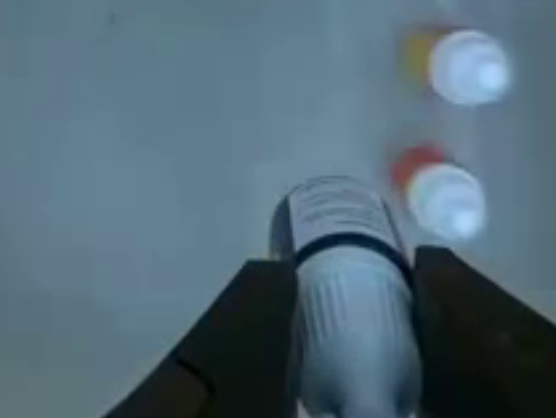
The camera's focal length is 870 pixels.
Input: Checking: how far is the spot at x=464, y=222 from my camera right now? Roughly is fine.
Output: The spot at x=464, y=222 lies at roughly 20 cm from the camera.
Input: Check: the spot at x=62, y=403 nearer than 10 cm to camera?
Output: no
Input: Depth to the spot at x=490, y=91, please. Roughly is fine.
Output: The spot at x=490, y=91 has a depth from the camera of 19 cm.
